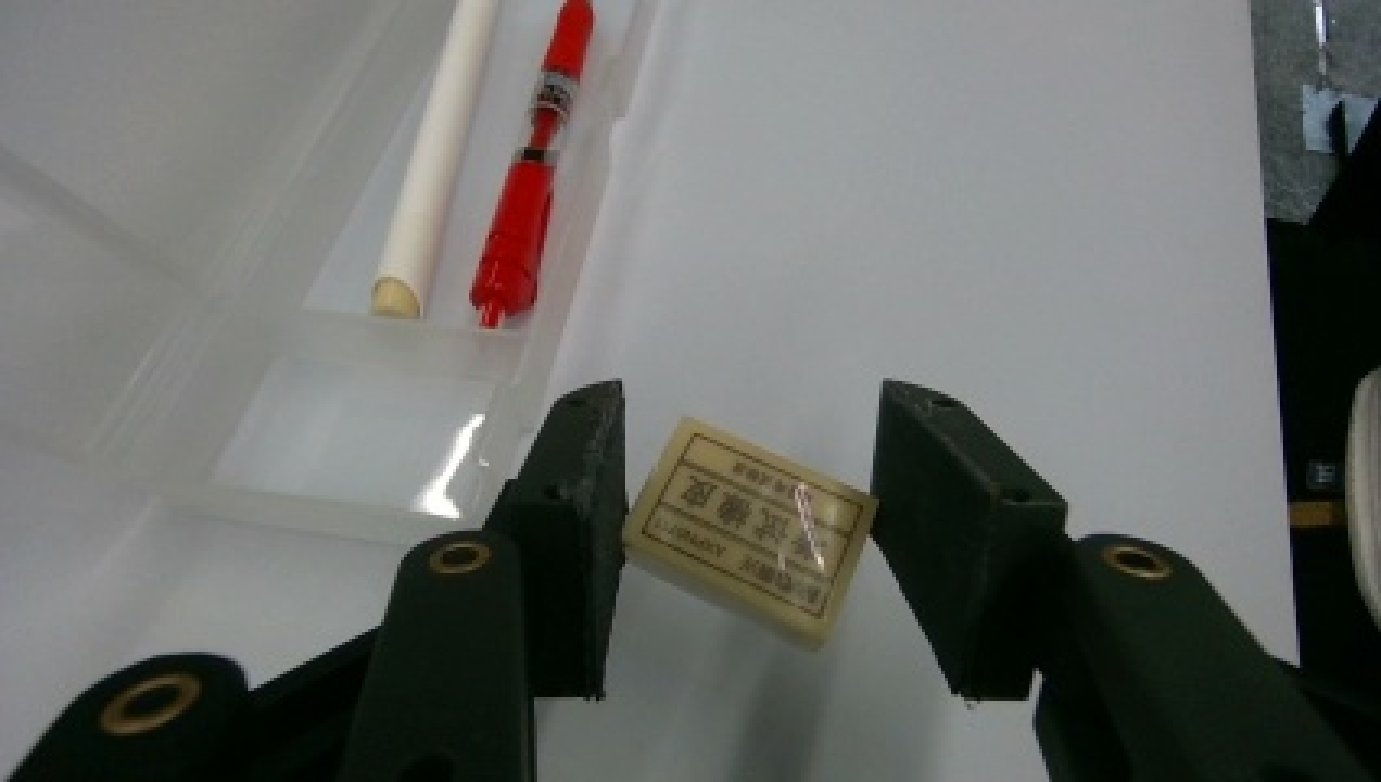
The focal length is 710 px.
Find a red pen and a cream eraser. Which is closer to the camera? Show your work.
Red pen: at (509, 262), depth ~ 16.5 cm
Cream eraser: at (744, 529), depth ~ 9.5 cm
Compare the depths: 9.5 < 16.5
Answer: cream eraser
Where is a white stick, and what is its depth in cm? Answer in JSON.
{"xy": [428, 184], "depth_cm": 18.6}
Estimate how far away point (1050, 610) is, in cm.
7.1
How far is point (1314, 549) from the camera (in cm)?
24.4
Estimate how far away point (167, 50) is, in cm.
23.8
